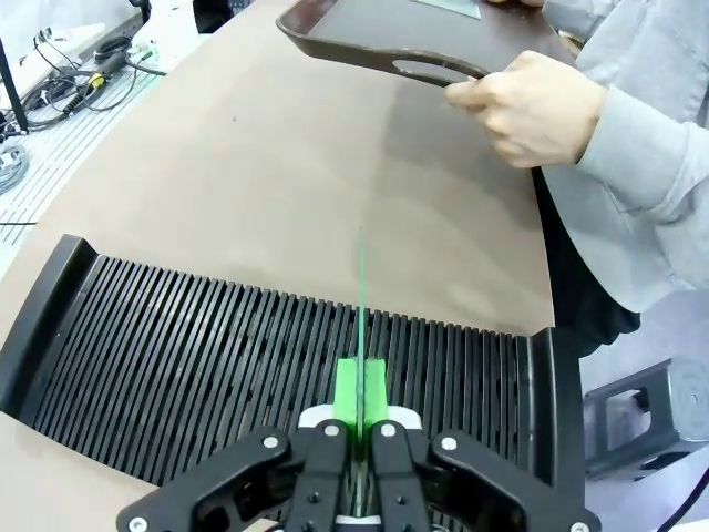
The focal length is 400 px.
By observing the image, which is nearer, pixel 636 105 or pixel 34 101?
pixel 636 105

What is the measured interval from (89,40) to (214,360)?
1244 millimetres

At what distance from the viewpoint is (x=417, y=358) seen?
304 mm

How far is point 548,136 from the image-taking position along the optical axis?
0.822 feet

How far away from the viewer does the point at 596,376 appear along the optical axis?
4.201 feet

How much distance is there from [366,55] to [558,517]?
0.309 metres

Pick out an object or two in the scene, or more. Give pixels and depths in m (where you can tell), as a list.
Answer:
- thin dark-green rectangular board (362, 293)
- long black slotted rack (189, 355): 0.287 m

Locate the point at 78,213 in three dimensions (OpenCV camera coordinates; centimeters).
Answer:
(-32.2, -7.2, 38.2)

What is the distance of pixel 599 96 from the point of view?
0.743 feet

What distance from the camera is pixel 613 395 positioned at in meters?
1.084

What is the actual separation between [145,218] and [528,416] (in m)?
0.416

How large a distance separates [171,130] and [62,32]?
3.492ft

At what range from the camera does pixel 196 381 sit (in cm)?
27.4

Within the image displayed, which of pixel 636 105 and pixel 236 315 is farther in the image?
pixel 236 315

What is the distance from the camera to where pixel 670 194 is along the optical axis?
0.718ft

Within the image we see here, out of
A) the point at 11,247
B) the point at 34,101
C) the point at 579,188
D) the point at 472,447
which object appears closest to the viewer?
the point at 472,447

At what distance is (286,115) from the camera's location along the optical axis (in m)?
0.507

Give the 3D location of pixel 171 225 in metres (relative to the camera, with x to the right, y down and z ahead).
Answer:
(-0.190, -0.052, 0.382)
